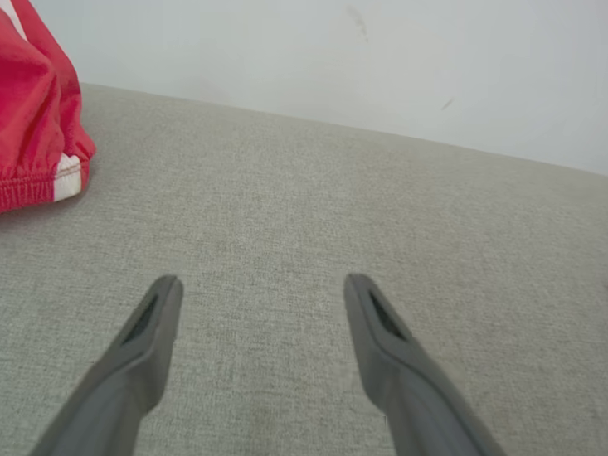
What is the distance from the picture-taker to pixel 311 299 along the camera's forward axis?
21.3 cm

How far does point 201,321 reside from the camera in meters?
0.19

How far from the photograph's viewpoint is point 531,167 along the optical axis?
41.9cm

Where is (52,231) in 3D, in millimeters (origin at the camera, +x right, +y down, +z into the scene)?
(-136, 2, 207)

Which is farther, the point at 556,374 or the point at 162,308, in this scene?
the point at 556,374

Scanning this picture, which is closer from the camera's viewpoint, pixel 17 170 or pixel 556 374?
pixel 17 170

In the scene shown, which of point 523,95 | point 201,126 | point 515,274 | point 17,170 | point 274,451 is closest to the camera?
point 274,451

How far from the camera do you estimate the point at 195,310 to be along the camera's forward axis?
191 mm

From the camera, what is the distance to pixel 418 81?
2.028 feet

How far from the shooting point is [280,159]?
0.32m

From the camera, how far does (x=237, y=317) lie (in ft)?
0.64

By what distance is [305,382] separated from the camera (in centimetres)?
17.8

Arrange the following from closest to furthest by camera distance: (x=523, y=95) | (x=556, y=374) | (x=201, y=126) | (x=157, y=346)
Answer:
(x=157, y=346)
(x=556, y=374)
(x=201, y=126)
(x=523, y=95)

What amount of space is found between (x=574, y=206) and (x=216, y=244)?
0.997 feet

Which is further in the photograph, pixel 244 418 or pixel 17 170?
pixel 17 170

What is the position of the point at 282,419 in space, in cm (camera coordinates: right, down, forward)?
(-0.9, 7.7, 16.3)

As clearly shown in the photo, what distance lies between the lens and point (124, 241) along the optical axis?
213mm

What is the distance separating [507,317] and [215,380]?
0.537 ft

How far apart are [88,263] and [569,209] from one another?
36.3 cm

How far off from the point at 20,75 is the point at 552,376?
1.025 feet

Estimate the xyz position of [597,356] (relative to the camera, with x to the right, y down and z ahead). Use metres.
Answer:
(0.155, 0.068, 0.232)

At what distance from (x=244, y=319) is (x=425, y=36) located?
532mm

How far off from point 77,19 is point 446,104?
1.778 feet
